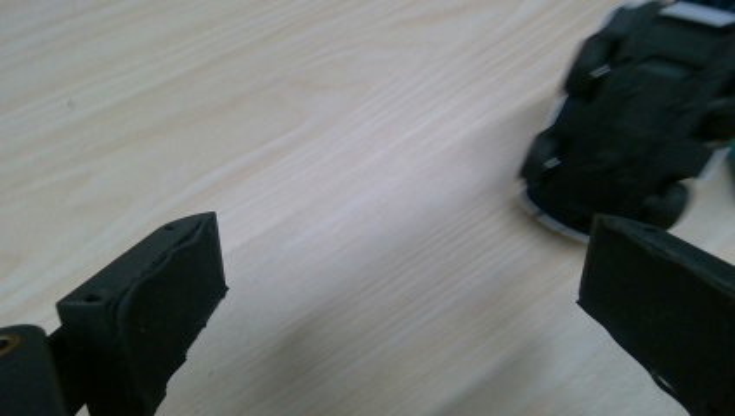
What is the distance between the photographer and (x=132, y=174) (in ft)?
0.488

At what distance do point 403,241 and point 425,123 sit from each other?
5.2cm

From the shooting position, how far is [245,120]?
0.516 ft

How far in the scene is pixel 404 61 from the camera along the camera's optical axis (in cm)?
16.7

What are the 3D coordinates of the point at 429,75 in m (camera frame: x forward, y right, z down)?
(0.163, 0.027, -0.058)

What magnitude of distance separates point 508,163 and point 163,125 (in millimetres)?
142

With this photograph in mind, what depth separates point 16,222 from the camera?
0.142 metres

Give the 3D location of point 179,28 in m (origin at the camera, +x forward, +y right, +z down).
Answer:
(0.188, -0.095, -0.091)

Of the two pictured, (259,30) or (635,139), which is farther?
(259,30)

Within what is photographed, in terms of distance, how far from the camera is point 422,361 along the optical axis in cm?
11.2

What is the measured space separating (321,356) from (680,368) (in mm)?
86

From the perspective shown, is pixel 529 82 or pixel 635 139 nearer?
pixel 635 139

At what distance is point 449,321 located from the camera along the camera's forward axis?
0.382ft

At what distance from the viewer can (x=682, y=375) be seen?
66 mm

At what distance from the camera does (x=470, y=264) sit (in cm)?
12.4

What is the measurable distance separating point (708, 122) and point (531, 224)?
53mm

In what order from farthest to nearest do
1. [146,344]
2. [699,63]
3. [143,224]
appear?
[143,224] → [699,63] → [146,344]
